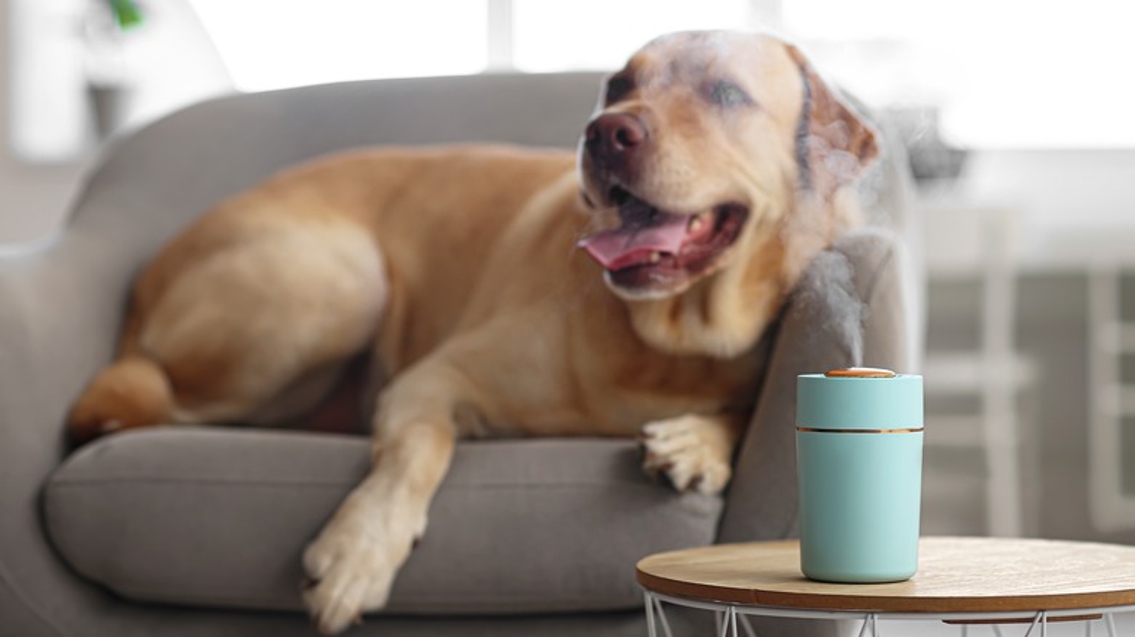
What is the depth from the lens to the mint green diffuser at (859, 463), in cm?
167.8
